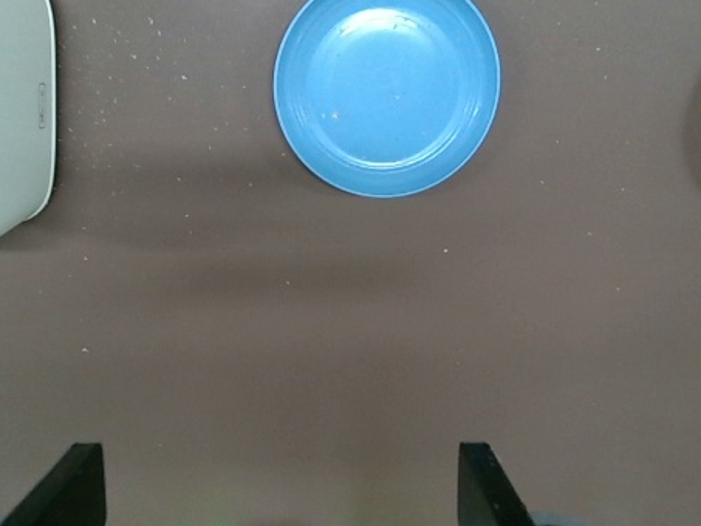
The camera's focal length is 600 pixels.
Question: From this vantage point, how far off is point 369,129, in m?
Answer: 0.547

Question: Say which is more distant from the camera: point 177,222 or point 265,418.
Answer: point 265,418

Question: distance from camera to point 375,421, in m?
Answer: 0.673

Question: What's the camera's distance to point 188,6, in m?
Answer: 0.498

